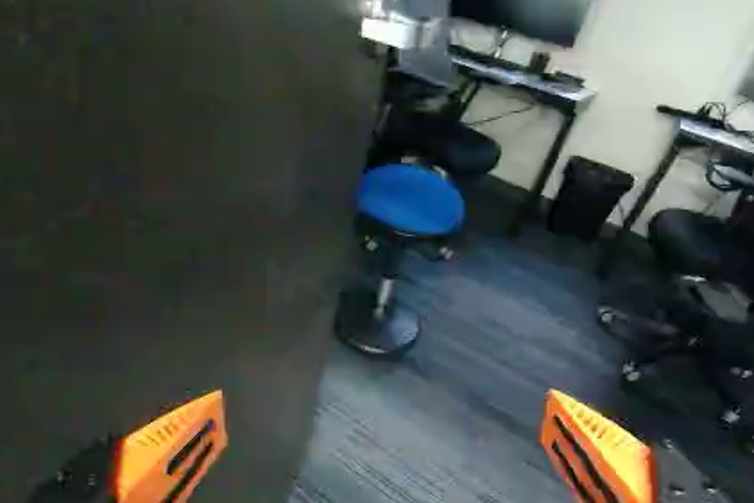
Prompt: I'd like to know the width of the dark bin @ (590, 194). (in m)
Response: 0.310 meters

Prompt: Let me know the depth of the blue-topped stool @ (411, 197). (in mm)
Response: 1202 millimeters

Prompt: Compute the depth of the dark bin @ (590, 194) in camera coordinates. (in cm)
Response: 242.5 centimeters

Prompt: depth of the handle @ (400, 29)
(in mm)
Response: 421 millimeters

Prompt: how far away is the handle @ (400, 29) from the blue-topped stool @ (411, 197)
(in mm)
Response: 785 millimeters

